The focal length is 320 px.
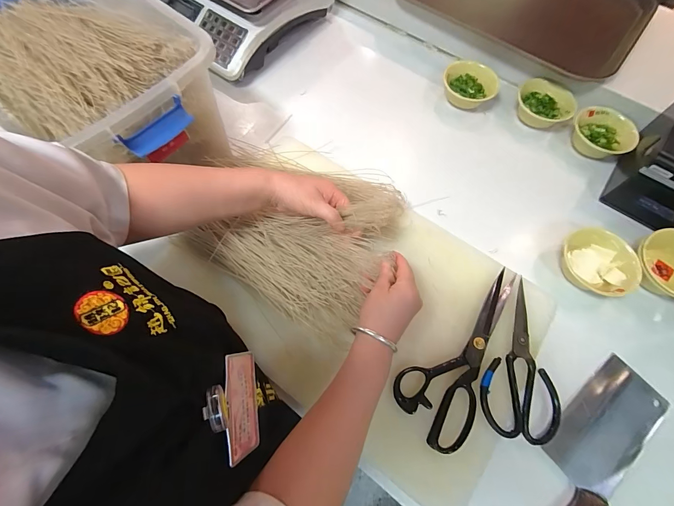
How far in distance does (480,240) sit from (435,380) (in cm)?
25.5

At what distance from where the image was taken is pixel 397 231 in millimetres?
514

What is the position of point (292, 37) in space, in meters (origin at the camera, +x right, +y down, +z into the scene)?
(-0.103, -0.499, 0.730)

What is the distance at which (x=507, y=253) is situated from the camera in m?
0.536

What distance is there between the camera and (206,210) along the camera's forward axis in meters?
0.394

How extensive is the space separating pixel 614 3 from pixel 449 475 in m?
1.002

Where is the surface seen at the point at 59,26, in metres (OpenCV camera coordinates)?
(-0.385, -0.314, 0.436)

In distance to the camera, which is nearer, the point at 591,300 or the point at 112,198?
the point at 112,198

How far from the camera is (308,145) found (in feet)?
1.938

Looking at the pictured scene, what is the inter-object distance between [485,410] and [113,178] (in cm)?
52.5

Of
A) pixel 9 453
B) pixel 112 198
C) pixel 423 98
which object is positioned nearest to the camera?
pixel 9 453

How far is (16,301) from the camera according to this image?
0.179 m

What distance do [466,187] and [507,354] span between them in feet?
0.972

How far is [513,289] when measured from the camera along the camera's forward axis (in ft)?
1.577

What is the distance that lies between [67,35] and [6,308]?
0.446m

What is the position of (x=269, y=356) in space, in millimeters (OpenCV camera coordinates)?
(-97, 148, 452)

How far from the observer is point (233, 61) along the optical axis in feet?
2.076

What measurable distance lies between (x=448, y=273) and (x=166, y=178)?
41.4 cm

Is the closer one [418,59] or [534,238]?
[534,238]

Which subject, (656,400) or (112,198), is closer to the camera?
(112,198)

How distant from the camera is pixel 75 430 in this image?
0.557ft

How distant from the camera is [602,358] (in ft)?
1.523

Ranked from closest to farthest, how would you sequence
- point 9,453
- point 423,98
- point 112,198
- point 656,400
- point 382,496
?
point 9,453
point 112,198
point 656,400
point 423,98
point 382,496
